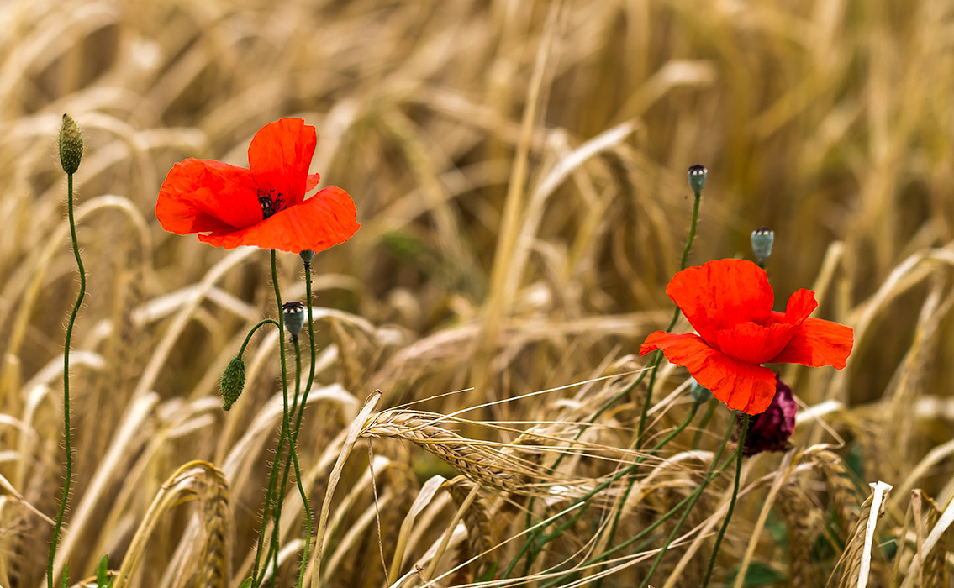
Query: The surface at (617, 388) vs the curved green stem at (67, 385), which is nearer the lens?
Result: curved green stem at (67, 385)
Query: what is distance of the surface at (706, 278) to the camera
Give it in centimeters. Just the number.
Result: 38.9
Query: What's the range from the camera to the red poppy flower at (744, 332), in centimeters? Just the number.
Result: 37.6
Query: Measure the red poppy flower at (744, 332) to the curved green stem at (67, 385), straight line. Give it in centimeters. Just the number.
Result: 22.4
Query: Is it more than 20 centimetres from the camera to the surface at (317, 227)? (yes/no)
Result: yes
Query: How far from the camera would you say the surface at (803, 318) is, in centimeters? Just the number.
Result: 38.8
Query: Distance, the surface at (617, 388) to the surface at (706, 278), in centimeters? Just the number.
Result: 12.9
